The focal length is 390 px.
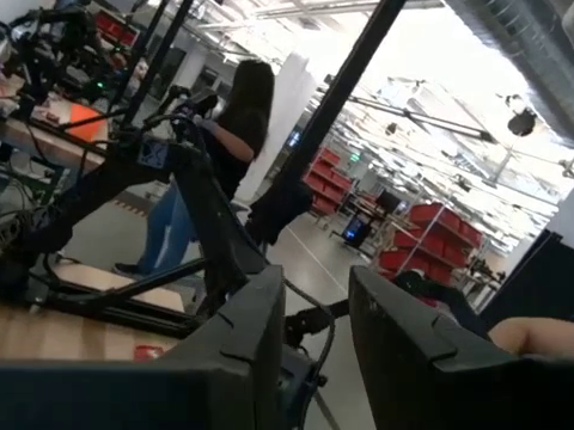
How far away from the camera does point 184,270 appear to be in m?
0.747

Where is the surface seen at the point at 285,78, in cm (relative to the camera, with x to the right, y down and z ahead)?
(-2.3, -183.2, 519.7)

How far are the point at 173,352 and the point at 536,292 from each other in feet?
11.428

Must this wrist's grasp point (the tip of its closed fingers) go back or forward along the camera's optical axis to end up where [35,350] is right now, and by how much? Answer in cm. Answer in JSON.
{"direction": "forward", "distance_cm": 48.1}

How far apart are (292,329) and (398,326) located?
91.7 cm

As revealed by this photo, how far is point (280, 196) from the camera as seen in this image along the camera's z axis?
75.2 cm

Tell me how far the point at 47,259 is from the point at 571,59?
3.461 m

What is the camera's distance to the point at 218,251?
1.452ft

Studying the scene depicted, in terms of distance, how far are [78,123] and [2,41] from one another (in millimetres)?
614

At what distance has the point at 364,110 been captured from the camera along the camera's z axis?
5.330 metres

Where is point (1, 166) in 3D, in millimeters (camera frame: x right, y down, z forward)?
(-1753, -298, 2351)

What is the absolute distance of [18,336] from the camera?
0.599 metres

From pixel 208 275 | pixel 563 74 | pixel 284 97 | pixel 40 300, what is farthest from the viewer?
pixel 284 97

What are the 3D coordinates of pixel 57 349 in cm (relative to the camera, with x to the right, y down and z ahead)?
(-37.0, 21.7, 61.7)

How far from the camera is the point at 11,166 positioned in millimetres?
2409

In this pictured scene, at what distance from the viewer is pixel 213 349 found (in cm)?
6.1

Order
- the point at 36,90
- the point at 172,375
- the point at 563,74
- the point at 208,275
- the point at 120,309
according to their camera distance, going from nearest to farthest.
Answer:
the point at 172,375 → the point at 208,275 → the point at 120,309 → the point at 36,90 → the point at 563,74

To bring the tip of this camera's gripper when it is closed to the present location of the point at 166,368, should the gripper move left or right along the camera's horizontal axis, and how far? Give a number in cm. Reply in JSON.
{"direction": "left", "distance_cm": 2.0}

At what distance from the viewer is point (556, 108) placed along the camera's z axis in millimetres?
3122

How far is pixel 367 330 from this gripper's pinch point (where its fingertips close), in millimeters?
24

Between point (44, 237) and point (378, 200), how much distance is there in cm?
504.6

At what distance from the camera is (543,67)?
2.822 m

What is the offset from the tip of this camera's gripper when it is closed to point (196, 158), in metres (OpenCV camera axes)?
(-0.126, -0.093, 0.392)

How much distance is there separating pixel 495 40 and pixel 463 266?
2739 mm

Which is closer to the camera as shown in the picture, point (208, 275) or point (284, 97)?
point (208, 275)

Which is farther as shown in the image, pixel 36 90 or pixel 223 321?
pixel 36 90

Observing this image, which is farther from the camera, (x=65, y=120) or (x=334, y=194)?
(x=334, y=194)
